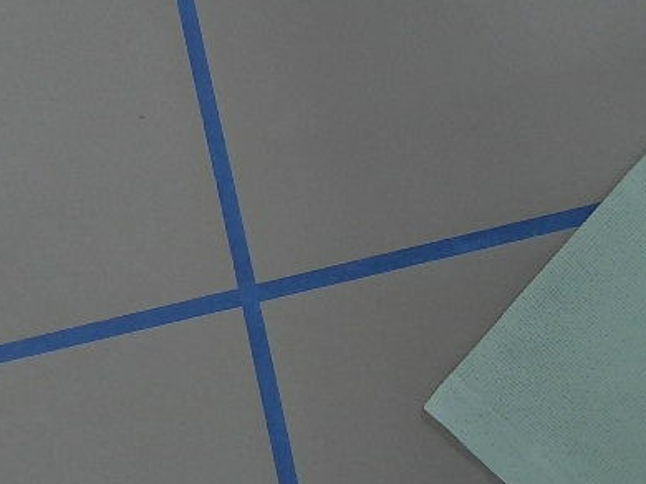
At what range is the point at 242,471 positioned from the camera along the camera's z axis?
0.414m

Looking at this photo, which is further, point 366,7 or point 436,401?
point 366,7

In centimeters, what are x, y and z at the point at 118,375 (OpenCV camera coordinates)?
(-11.1, 7.2, 42.3)

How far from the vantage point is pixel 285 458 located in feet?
1.355

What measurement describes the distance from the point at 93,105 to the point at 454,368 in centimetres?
25.0

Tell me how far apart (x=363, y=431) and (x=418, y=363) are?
0.046 metres

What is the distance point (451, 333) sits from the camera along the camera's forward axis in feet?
1.361

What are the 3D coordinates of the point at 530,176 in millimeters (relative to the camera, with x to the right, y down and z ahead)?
(114, -36, 420)

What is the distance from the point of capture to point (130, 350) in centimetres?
42.4

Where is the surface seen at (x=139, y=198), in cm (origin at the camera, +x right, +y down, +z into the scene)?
(-10.3, -2.5, 43.2)

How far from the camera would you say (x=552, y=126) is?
0.422 m

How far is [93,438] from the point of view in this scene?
42.0 cm

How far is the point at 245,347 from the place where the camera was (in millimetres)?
420

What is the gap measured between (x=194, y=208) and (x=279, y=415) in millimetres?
122

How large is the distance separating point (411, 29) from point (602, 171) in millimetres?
132

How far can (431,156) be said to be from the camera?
0.424 m

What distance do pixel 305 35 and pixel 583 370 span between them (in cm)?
23.8

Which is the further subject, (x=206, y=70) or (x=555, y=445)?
(x=206, y=70)

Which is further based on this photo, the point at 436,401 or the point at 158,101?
the point at 158,101

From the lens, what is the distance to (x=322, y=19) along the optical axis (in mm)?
436

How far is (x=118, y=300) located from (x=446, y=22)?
241 millimetres
